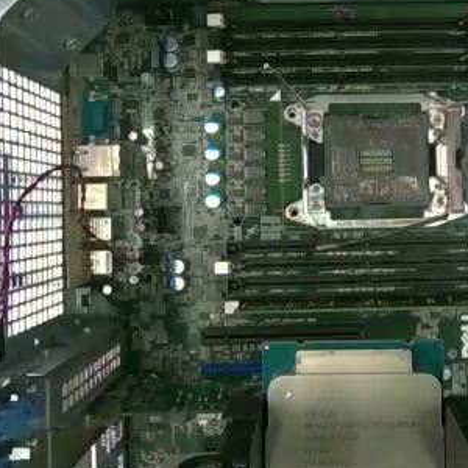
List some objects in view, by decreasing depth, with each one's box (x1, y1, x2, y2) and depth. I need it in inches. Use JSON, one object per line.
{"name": "metal CPU socket", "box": [284, 94, 465, 228], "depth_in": 13.8}
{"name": "black RAM slot", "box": [200, 323, 363, 346], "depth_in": 13.5}

